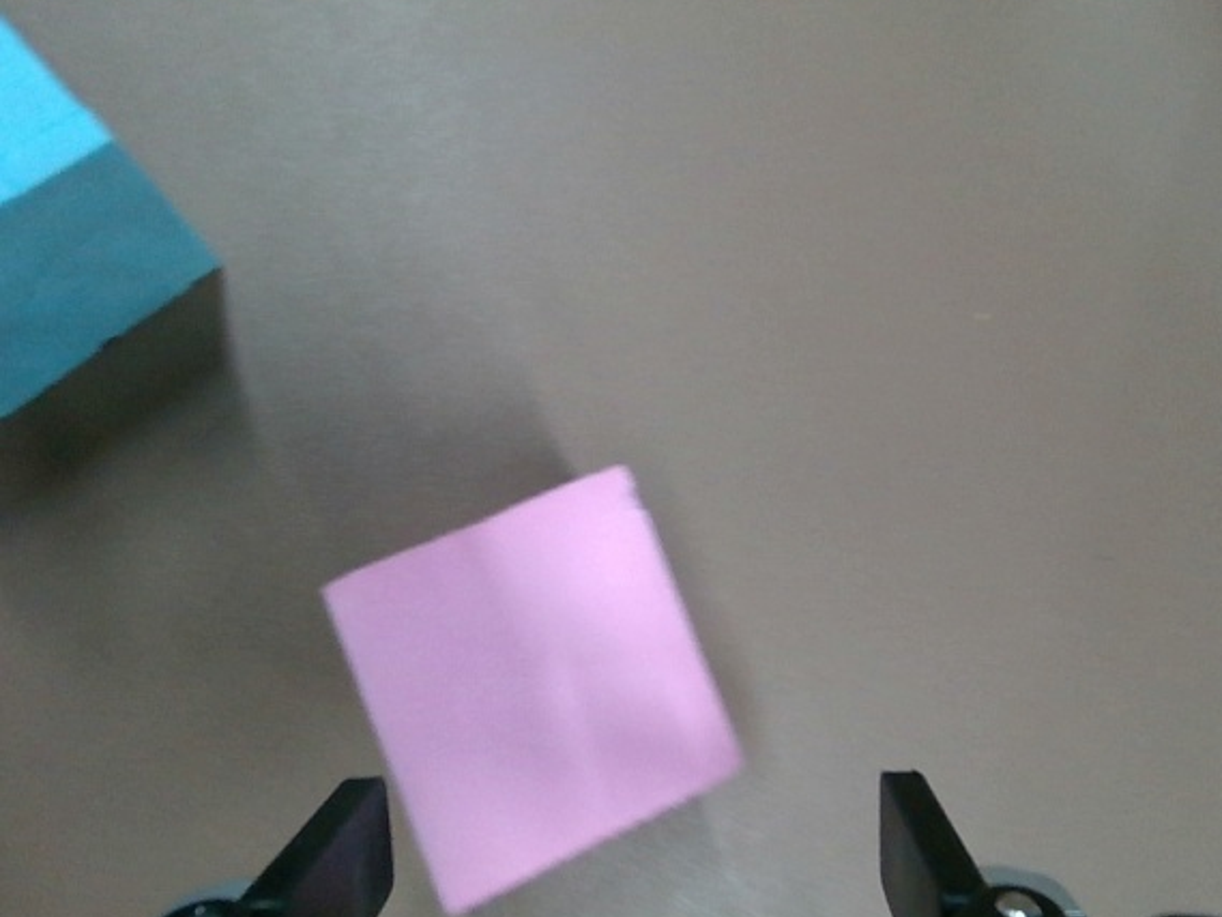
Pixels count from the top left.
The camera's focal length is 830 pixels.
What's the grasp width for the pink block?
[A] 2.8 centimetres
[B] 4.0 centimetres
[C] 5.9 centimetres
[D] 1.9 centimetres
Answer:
C
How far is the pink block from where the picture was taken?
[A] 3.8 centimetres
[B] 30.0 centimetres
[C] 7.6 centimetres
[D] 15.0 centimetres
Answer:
D
